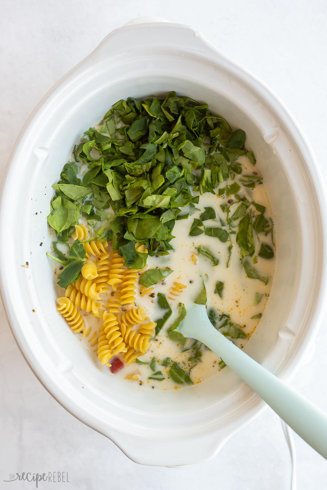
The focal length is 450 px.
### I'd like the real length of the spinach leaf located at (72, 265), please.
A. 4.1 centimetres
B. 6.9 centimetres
A. 4.1 centimetres

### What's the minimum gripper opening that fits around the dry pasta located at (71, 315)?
1.3 centimetres

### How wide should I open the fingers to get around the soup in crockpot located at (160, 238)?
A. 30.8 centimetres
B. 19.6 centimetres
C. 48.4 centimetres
B. 19.6 centimetres

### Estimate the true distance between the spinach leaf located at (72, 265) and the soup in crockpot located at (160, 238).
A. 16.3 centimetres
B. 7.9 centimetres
B. 7.9 centimetres

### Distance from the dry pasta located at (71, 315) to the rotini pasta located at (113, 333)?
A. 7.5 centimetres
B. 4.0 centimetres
B. 4.0 centimetres

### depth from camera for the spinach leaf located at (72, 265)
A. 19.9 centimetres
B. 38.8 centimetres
B. 38.8 centimetres

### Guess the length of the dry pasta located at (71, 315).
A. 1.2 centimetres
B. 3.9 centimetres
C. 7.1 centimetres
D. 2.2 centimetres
B. 3.9 centimetres

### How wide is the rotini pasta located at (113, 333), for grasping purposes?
1.2 centimetres

